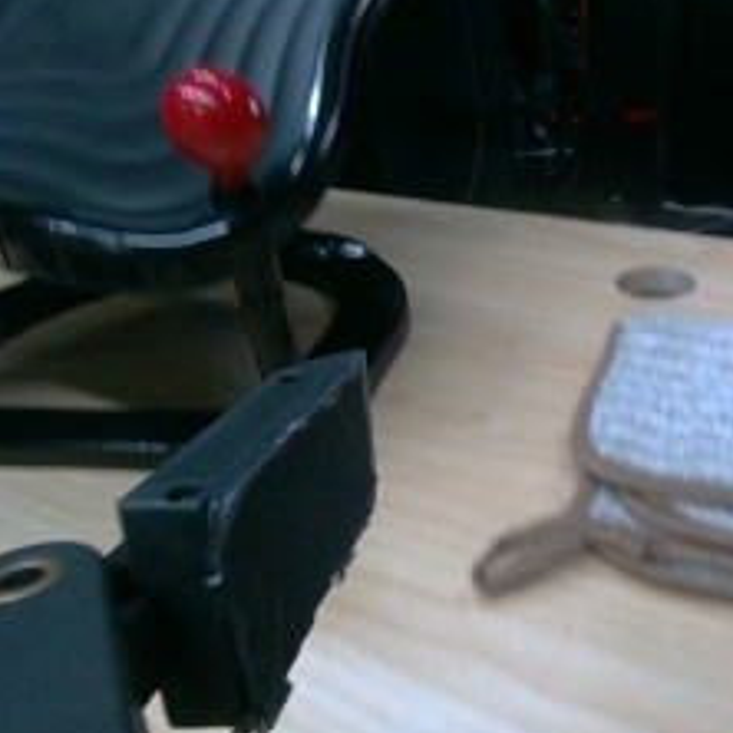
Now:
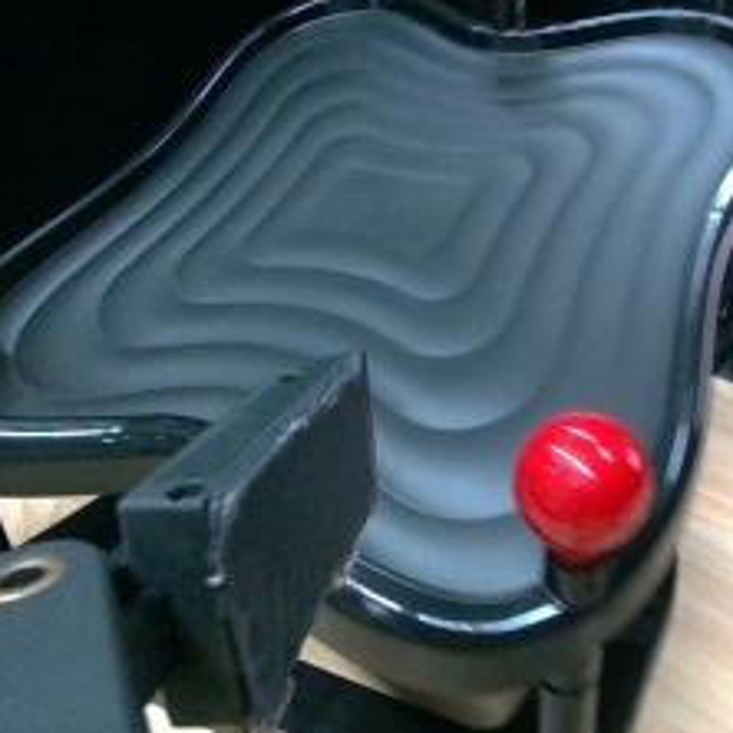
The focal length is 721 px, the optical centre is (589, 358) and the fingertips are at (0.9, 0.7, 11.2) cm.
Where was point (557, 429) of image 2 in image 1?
[192, 80]
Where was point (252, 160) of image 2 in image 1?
out of view
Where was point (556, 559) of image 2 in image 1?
[216, 185]
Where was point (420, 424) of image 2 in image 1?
[122, 161]
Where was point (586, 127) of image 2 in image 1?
out of view
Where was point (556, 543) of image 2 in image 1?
[203, 152]
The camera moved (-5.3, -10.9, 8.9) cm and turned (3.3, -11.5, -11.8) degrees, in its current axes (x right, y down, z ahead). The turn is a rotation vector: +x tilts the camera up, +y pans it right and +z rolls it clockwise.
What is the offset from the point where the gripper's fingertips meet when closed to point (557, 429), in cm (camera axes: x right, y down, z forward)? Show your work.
Match in image 1: (192, 80)
Lens distortion: small
Corrected for the turn = (192, 80) rotated by (-3.3, 11.5, 11.8) degrees = (422, 92)
Disparity in y = 92 - 429 = -337 px
Pixels from centre = 92 - 358 = -266 px
Depth = (focal length * move down - pixels from centre * move ahead) / disparity = (721 * (-10.9) - (-266) * 8.9) / (-337) = (-7858.9 - (-2367.4)) / (-337) = -5491.5 / (-337) = 16.3 cm
Right of the camera = (x - centre x) * depth / focal length = (557 - 589) * 16.3 / 721 = -0.7 cm
Down from the camera = (y - centre y) * depth / focal length = (429 - 358) * 16.3 / 721 = 1.6 cm
Offset = (right, down, depth) - fingertips = (-0.7, 1.6, 16.3) - (0.9, 0.7, 11.2) = (-1.6, 0.9, 5.1) cm
If I closed now, would that point be between the fingertips? no
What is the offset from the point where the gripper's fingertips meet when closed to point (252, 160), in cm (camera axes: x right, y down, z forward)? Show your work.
Match in image 1: out of view, so can't triangulate
Depth: about 30.9 cm
Right of the camera: about -14.6 cm
Down from the camera: about -8.6 cm
Offset = (right, down, depth) - fingertips = (-14.6, -8.6, 30.9) - (0.9, 0.7, 11.2) = (-15.5, -9.3, 19.7) cm
If I closed now, would that point be between the fingertips? no
